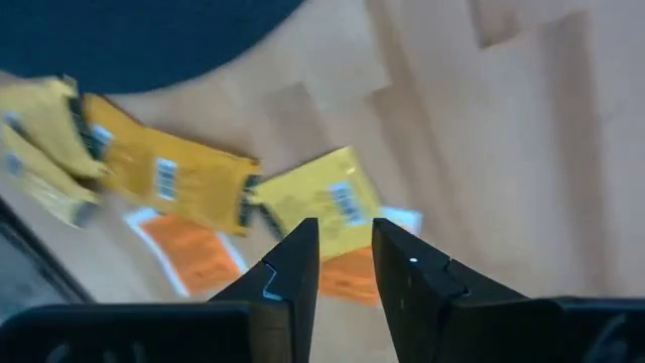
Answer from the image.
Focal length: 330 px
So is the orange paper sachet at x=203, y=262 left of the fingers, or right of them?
left
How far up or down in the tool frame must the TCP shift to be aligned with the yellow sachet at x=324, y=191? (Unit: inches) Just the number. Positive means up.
-0.9
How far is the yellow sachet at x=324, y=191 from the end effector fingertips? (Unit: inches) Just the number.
3.8
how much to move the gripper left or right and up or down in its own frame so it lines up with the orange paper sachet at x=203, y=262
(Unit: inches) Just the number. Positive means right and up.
-4.0, -3.7
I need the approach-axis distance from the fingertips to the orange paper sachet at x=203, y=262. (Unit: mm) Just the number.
118
